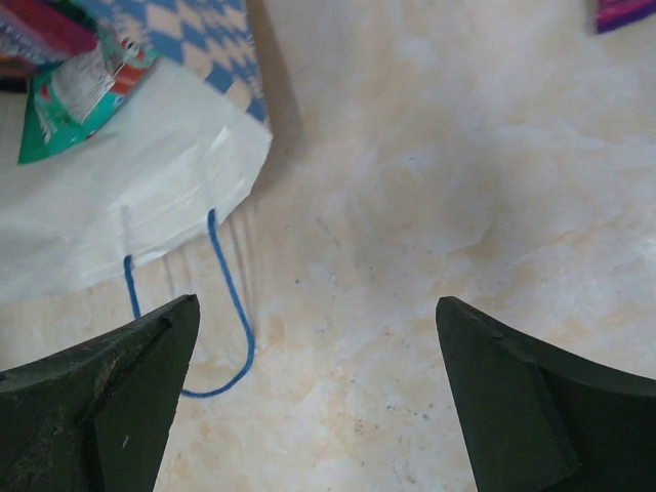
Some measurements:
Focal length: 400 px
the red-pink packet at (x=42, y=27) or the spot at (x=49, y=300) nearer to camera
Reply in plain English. The red-pink packet at (x=42, y=27) is nearer the lens.
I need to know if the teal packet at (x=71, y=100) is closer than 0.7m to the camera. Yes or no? yes
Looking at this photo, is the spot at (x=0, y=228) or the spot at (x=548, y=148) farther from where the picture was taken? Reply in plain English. The spot at (x=0, y=228) sits farther back.
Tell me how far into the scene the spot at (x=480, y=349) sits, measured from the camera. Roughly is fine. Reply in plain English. Looks like 0.11m.
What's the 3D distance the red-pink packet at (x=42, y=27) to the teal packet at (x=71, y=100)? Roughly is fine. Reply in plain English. Approximately 0.05m.
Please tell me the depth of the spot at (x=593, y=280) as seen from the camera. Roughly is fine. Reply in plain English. It's about 0.18m away.
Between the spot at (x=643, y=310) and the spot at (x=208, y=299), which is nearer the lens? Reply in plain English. Should be the spot at (x=643, y=310).
